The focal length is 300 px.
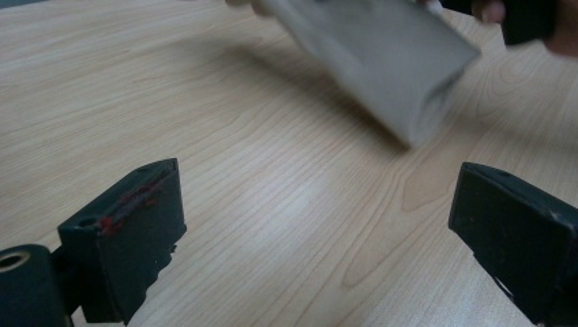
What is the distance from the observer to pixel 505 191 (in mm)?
73

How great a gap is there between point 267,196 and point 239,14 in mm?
287

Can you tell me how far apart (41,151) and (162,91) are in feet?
0.30

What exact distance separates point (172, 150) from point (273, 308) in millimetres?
117

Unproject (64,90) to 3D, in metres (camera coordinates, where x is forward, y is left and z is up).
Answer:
(0.231, 0.177, 0.058)

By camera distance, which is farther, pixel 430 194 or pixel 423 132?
pixel 423 132

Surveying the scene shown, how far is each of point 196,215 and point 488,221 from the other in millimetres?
129

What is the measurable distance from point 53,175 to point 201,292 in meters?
0.12

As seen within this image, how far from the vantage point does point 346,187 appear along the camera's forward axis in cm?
17.6

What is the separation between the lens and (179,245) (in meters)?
0.14

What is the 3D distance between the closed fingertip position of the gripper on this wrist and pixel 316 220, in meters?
0.05

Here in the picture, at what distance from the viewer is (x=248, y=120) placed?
0.707ft

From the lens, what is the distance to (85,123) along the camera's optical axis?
0.20m

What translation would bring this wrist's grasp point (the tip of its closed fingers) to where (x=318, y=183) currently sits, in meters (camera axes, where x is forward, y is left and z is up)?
(0.063, -0.008, -0.004)

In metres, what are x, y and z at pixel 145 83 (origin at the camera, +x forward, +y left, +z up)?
(0.243, 0.119, 0.066)

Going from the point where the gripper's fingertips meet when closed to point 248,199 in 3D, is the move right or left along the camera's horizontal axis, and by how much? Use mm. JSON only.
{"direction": "left", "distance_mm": 32}

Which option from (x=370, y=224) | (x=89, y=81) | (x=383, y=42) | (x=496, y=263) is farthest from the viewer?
(x=89, y=81)

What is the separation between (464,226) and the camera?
8.8 centimetres

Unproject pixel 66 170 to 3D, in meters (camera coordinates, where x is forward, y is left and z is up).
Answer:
(0.173, 0.132, -0.004)

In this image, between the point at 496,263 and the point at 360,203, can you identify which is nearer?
the point at 496,263

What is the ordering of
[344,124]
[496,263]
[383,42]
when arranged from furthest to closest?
[344,124]
[383,42]
[496,263]

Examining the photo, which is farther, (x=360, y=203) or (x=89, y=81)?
(x=89, y=81)

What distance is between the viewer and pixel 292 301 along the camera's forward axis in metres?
0.13

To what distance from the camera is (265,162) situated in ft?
0.61

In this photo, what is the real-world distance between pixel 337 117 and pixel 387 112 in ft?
0.14

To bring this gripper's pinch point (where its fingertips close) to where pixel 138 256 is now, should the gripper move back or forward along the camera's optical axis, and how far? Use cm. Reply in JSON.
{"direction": "back", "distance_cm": 4.5}

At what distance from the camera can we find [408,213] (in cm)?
16.4
